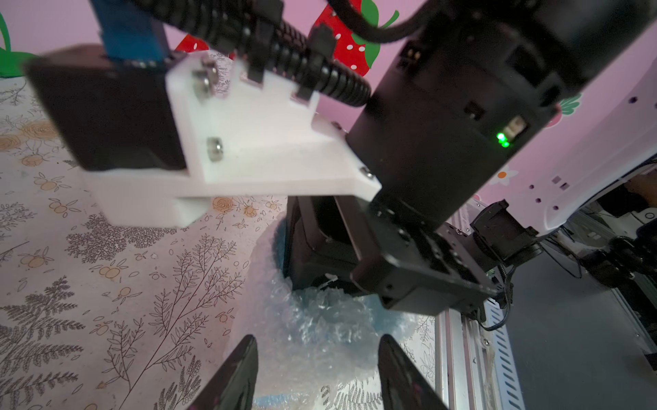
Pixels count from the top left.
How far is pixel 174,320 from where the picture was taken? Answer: 22.3 centimetres
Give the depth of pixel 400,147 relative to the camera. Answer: 8.2 centimetres
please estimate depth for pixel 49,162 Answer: 27.2 centimetres
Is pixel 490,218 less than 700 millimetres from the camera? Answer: Yes
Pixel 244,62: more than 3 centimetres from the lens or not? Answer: Yes
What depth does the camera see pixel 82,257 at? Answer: 22.7 centimetres
